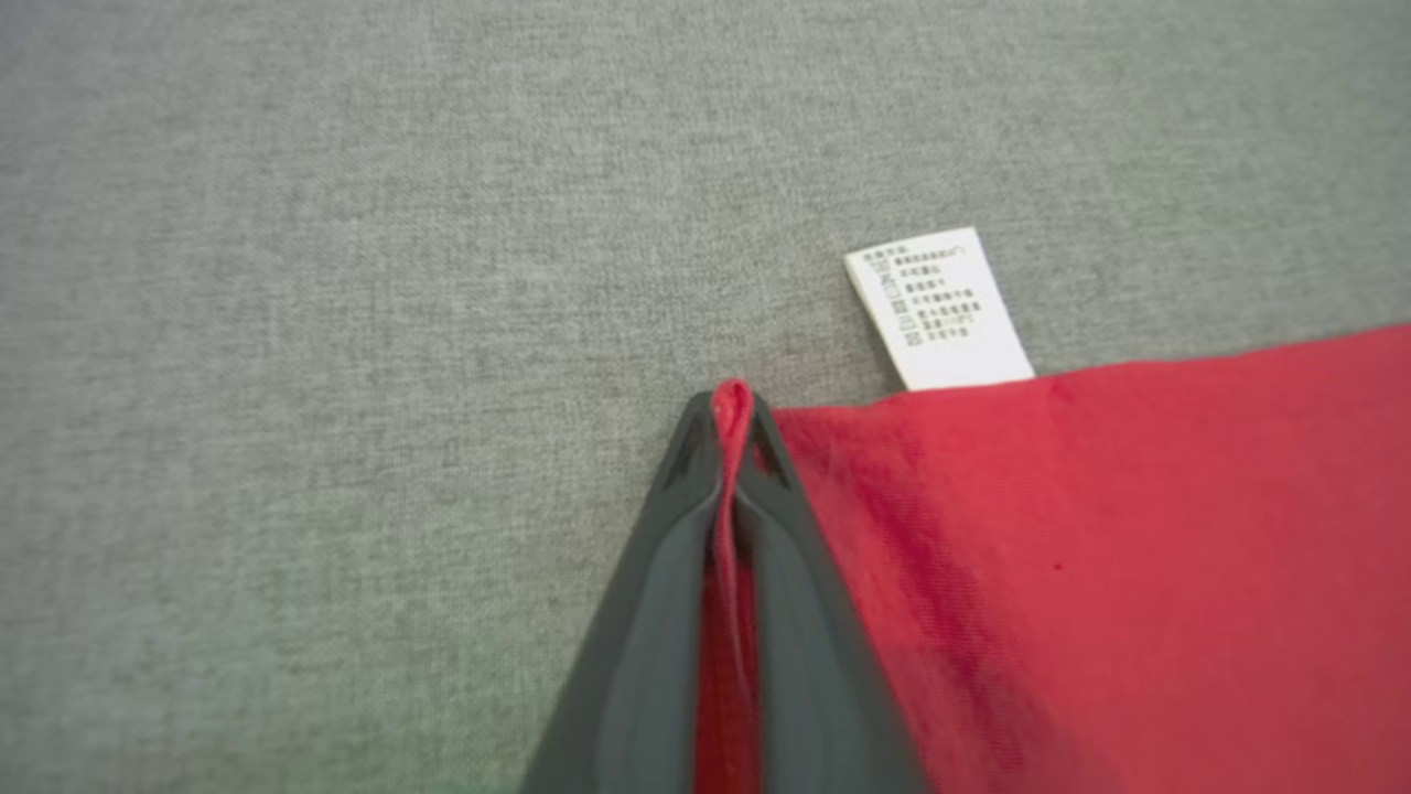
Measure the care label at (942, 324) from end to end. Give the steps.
Actual size: about 2.9 cm
Edge pixels: (906, 239), (968, 385)
Size in pixels = sqrt((968 - 906)^2 + (385 - 239)^2) = 159 px
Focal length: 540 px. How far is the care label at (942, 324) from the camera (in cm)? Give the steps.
Distance from the camera = focal length * actual size / size in pixels = 540 * 2.9 / 159 = 9.8 cm
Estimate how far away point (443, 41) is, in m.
0.108
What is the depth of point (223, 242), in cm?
9.3
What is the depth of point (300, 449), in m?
0.085
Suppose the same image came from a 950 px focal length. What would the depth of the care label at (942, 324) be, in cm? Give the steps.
Distance from the camera = focal length * actual size / size in pixels = 950 * 2.9 / 159 = 17.3 cm
